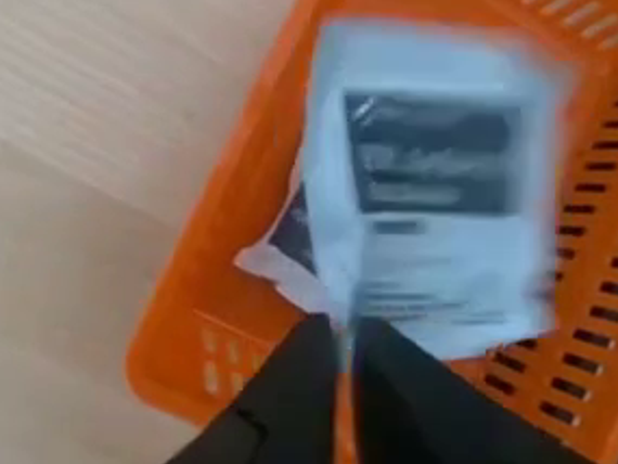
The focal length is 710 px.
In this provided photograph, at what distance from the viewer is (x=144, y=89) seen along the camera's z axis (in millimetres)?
198

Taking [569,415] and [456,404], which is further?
[569,415]

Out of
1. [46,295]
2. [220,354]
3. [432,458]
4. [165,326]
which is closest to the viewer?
[432,458]

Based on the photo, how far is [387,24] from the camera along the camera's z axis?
20.4 cm

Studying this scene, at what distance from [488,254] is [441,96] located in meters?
0.027

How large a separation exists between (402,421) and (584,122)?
0.535ft

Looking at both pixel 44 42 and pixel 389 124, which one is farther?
pixel 44 42

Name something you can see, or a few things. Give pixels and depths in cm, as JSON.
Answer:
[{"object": "white packet", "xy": [419, 211], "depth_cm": 11.5}]

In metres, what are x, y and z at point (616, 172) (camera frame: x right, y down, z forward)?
(0.085, -0.016, 0.199)

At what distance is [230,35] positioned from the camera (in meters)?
0.202

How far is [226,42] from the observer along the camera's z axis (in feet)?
0.661

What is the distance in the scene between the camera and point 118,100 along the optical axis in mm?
197

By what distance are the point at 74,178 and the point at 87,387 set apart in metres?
0.058

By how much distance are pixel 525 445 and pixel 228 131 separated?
0.487 feet

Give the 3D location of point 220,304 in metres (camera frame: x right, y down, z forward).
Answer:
(-0.024, 0.020, 0.191)

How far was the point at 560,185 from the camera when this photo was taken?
0.212 metres

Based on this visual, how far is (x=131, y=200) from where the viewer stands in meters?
0.197

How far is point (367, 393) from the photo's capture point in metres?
0.093
